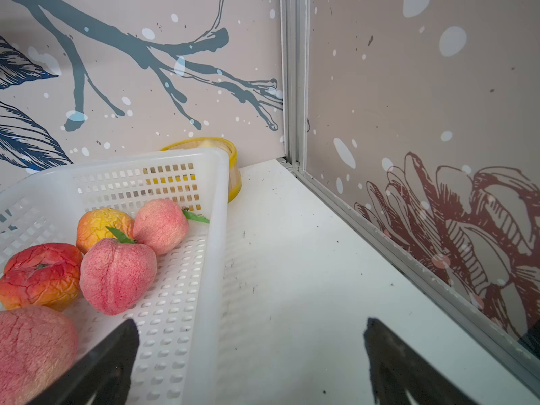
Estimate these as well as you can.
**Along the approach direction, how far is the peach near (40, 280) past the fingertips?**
9.4cm more.

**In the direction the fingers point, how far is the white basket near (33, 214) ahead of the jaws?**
The white basket near (33, 214): 17.6cm.

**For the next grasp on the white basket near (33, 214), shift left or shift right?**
Left, as far as I can tell.

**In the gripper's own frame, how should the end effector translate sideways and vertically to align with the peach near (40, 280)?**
You'd move 19.7cm to the left and 6.9cm down.

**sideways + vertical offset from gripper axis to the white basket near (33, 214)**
It's 26.6cm to the left and 5.0cm down.

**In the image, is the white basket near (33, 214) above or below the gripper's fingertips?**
The white basket near (33, 214) appears above the gripper's fingertips in the image.

